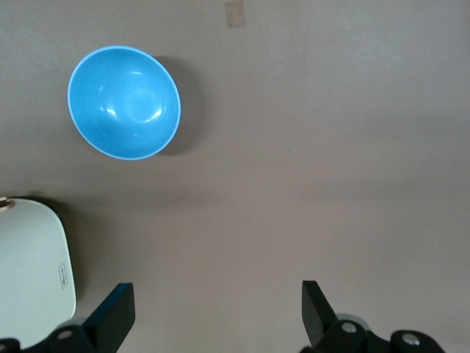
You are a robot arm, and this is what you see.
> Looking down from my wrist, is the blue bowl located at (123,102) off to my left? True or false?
True.
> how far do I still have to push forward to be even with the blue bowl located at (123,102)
23.8cm.
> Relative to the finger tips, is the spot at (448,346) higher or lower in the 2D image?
Lower.
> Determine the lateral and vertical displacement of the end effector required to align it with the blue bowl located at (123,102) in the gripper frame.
14.6cm left; 14.8cm up.
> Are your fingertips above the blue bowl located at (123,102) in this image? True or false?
False.
